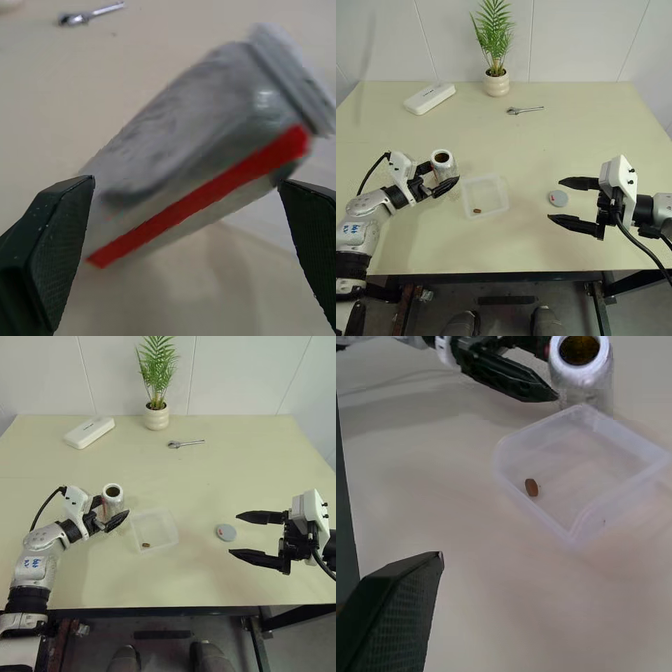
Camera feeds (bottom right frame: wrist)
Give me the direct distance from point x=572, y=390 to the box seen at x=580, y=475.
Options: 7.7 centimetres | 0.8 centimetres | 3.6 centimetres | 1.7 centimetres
7.7 centimetres
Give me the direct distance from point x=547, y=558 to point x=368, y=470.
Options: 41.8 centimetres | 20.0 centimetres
20.0 centimetres
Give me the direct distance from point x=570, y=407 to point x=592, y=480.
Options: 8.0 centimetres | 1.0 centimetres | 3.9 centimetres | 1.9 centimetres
8.0 centimetres
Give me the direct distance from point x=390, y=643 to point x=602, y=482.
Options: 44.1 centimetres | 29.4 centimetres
29.4 centimetres
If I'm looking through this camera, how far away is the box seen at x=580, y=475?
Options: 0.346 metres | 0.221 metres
0.346 metres
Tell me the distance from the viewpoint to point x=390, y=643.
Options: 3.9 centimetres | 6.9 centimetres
6.9 centimetres
